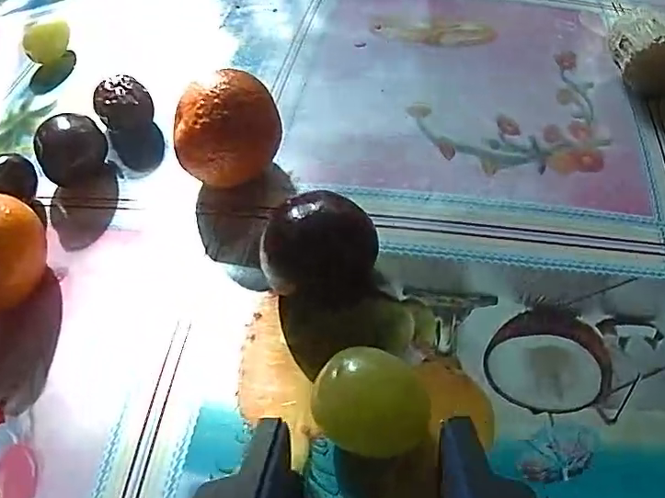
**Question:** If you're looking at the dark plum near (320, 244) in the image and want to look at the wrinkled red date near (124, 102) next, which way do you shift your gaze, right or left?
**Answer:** Left.

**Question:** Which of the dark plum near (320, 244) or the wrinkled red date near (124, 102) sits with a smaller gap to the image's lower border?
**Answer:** The dark plum.

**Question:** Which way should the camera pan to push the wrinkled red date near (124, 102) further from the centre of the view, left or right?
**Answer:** Right.

